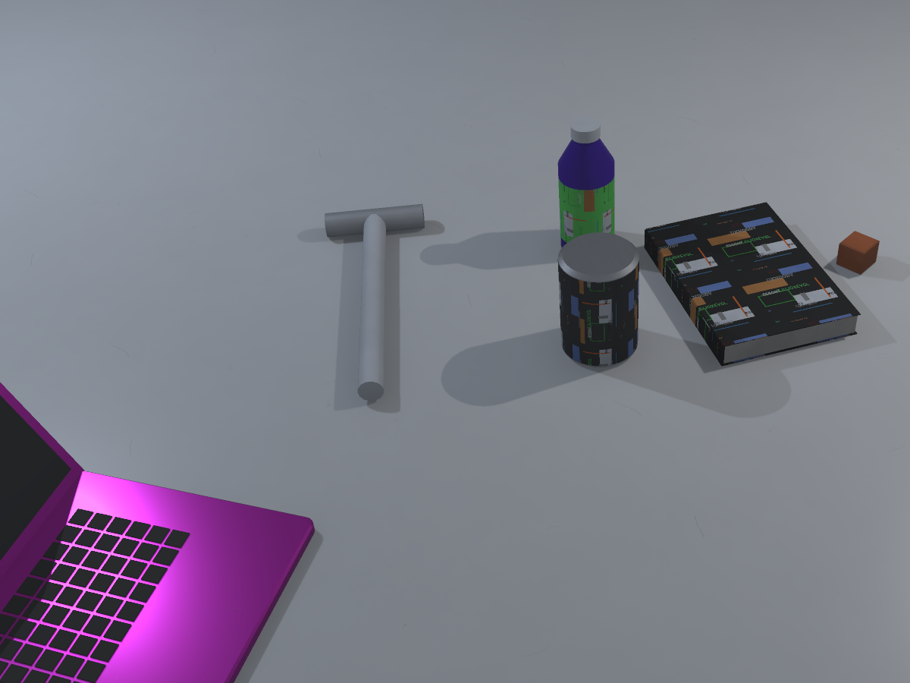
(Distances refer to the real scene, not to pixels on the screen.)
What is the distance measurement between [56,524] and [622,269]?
542 millimetres

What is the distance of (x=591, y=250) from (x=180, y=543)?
1.460ft

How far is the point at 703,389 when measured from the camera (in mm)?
1068

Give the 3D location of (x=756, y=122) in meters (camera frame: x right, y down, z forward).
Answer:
(0.368, -0.267, 1.415)

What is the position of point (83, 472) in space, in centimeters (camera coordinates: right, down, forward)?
(-33.5, 11.8, 104.2)

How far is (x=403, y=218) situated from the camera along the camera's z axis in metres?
1.290

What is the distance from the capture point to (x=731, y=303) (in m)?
1.120

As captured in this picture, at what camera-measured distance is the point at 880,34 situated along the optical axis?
1557 mm

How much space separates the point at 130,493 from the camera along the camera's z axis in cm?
101.6

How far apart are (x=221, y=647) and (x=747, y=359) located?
0.545 meters

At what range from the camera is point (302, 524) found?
0.971 m

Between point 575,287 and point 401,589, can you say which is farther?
point 575,287

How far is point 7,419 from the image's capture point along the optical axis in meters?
0.995

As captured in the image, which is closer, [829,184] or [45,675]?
[45,675]

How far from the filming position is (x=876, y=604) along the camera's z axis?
0.874 m

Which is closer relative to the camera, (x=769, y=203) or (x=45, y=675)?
(x=45, y=675)

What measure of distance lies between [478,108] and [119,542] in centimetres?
77.6

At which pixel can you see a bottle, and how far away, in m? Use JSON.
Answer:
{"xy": [586, 183], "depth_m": 1.173}

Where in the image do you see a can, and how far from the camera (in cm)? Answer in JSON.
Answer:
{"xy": [599, 299], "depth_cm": 104.5}
